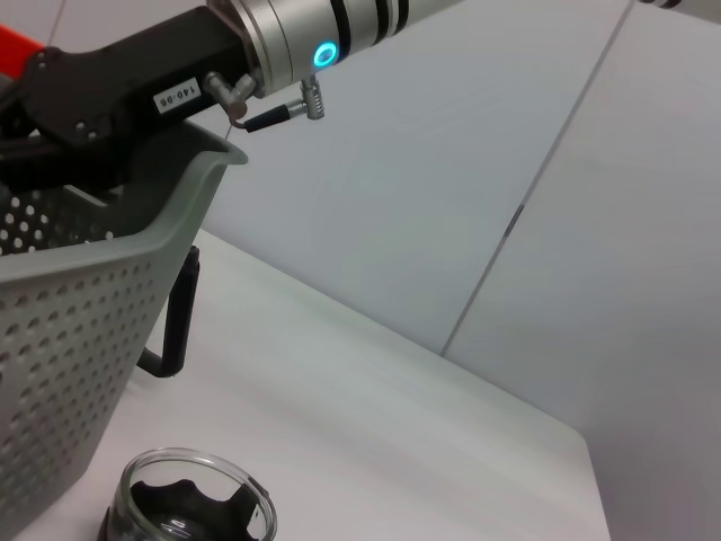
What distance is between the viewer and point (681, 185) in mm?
798

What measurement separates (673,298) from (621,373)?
0.358 feet

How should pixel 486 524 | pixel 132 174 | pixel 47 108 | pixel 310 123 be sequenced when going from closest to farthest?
pixel 47 108, pixel 132 174, pixel 486 524, pixel 310 123

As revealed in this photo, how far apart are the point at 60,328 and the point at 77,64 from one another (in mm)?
144

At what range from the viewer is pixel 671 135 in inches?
31.28

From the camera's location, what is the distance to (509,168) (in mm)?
847

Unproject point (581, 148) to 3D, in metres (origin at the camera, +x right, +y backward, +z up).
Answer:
(0.272, -0.821, 0.151)

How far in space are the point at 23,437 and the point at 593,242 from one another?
2.339 ft

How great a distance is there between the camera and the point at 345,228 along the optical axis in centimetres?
91.0

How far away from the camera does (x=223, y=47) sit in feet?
1.056

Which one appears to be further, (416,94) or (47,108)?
(416,94)

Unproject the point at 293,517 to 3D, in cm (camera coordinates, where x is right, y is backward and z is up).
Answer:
(-3.6, -41.6, -14.6)

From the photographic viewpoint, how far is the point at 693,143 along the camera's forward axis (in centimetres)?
79.0

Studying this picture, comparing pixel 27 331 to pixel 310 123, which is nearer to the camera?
pixel 27 331

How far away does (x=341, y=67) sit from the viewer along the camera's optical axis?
0.879m

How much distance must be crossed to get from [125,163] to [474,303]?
2.016 ft

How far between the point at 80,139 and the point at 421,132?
60.6cm

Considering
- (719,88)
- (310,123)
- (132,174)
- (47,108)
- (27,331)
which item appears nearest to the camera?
(27,331)

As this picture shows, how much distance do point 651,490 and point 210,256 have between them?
0.613 meters

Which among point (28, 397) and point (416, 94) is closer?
point (28, 397)

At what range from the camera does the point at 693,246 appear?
0.803 m

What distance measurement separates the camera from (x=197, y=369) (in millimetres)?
538

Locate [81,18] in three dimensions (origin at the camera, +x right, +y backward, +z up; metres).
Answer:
(-0.369, -0.943, 0.350)
